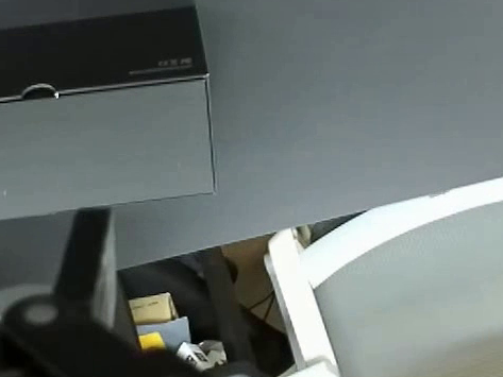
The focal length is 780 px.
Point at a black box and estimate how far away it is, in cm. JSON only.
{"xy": [43, 118], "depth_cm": 46.6}
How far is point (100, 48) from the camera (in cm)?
48.6
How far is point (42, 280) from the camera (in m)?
0.69
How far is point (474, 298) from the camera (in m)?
1.05
